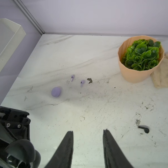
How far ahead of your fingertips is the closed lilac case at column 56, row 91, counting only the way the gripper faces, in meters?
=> 0.352 meters
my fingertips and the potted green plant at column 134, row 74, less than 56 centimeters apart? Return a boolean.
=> true
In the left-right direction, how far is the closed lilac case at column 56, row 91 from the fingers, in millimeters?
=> left: 153 millimeters
